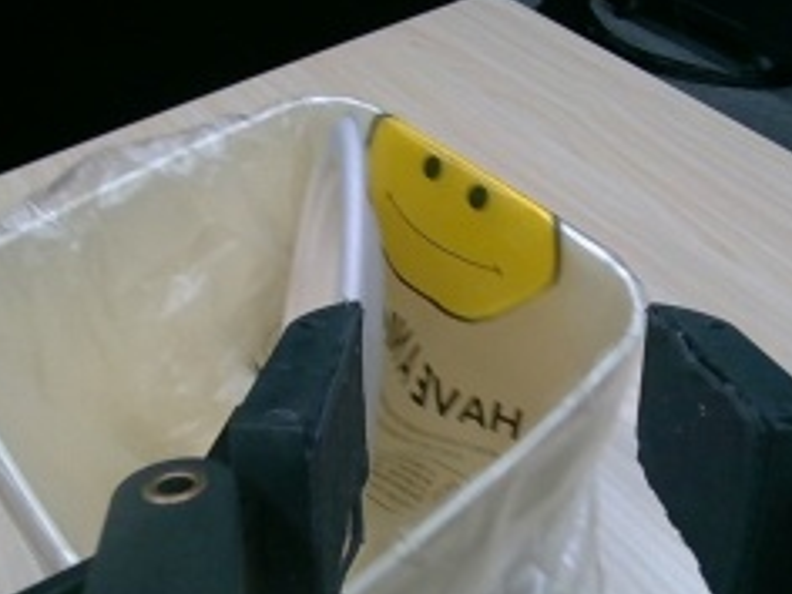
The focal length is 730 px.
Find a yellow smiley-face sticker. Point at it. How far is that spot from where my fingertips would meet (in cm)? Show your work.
Where the fingertips would meet: pixel (498, 367), depth: about 11.2 cm
Yellow smiley-face sticker: pixel (464, 233), depth: about 24.2 cm
Forward = object depth - fingertip depth = 24.2 - 11.2 = 13.0 cm
Right of the fingertips: about -0.1 cm
Down from the fingertips: about -3.5 cm
Distance = sqrt(forward^2 + right^2 + down^2) = sqrt(13.0^2 + (-0.1)^2 + (-3.5)^2) = 13.5 cm
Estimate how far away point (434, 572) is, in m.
0.173
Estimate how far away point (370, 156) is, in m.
0.263
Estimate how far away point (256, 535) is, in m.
0.074
